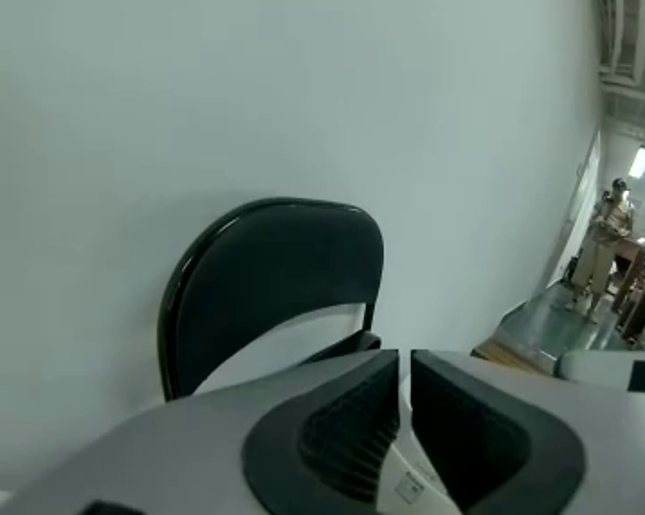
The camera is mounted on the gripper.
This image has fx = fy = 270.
Query: Estimate depth: the point at (494, 224). No need to be exact.
Result: 94 centimeters.
Query: Which is more close to camera, the point at (460, 143) or the point at (298, 274)?
Result: The point at (298, 274).
Query: How far off is the point at (184, 326) from the point at (638, 148)? No need to be exact.
Result: 429 centimeters.
Query: Is the point at (265, 107) located more distant from the camera compared to the point at (638, 148)? Return a boolean.
Result: False
Query: Which one's further back, the point at (418, 29) or the point at (184, 326)?
Result: The point at (418, 29).
